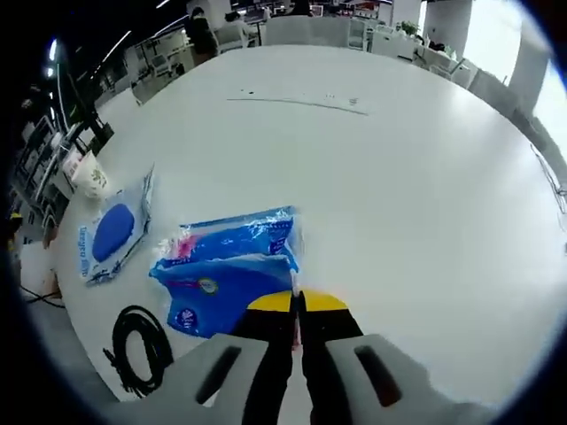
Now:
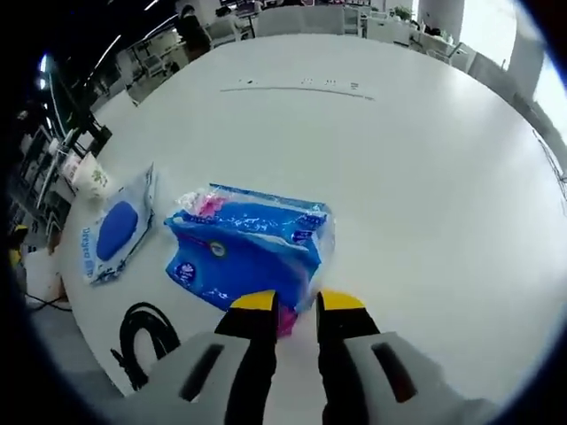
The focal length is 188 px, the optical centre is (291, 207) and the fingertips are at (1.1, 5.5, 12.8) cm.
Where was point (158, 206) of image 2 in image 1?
[155, 211]
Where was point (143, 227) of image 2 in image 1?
[139, 232]
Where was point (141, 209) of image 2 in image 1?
[138, 213]
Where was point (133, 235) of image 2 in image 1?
[129, 239]
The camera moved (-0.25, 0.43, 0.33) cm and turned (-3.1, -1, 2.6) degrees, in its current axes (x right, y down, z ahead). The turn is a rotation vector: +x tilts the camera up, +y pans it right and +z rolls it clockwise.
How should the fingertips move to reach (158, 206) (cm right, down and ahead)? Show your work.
Match in image 1: (155, 211)
Lens distortion: too large to triangulate
Estimated depth ~ 19.1 cm
Right of the camera ~ -16.6 cm
Down from the camera ~ -0.1 cm
From the fingertips = (right, down, depth) - fingertips = (-16.6, -0.1, 19.1) - (1.1, 5.5, 12.8) = (-17.7, -5.6, 6.3) cm
Between the fingers? no
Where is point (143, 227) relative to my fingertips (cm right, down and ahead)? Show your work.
Match in image 1: (139, 232)
Lens distortion: too large to triangulate
Estimated depth ~ 16.2 cm
Right of the camera ~ -16.7 cm
Down from the camera ~ 2.3 cm
From the fingertips = (right, down, depth) - fingertips = (-16.7, 2.3, 16.2) - (1.1, 5.5, 12.8) = (-17.8, -3.2, 3.4) cm
Between the fingers? no
